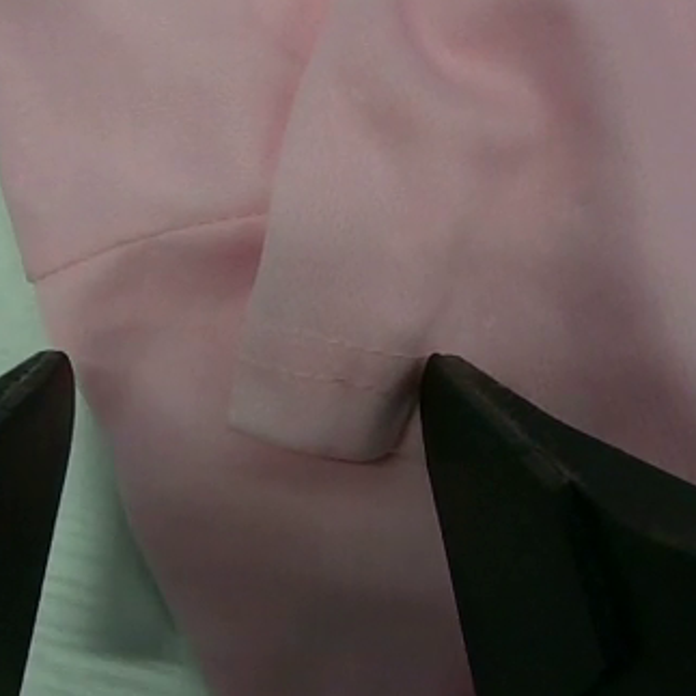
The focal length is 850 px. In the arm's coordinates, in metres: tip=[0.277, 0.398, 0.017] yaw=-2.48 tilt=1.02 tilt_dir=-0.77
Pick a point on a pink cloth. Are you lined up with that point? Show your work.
Pink cloth: at (518, 57)
Going straight down, the gripper lands at: (231, 360)
Gap right in the image ≈ 0.050 m
Gap up in the image ≈ 0.053 m
Image right, in the arm's axes = (cos(yaw), sin(yaw)) = (cos(-2.48), sin(-2.48)) = (-0.789, -0.614)
Image up, in the arm's axes = (-sin(yaw), cos(yaw)) = (0.614, -0.789)
Move = gap right × image right + gap up × image up = 0.050 × (-0.789, -0.614) + 0.053 × (0.614, -0.789) = (-0.007, -0.073) m
Goal = tip + move = (0.277, 0.398) + (-0.007, -0.073) = (0.270, 0.325) m
Distance to move = √((-0.007)² + (-0.073)²) = 0.073 m
Lined up (within 0.02 m)? 0.073 ≥ 0.02, so no
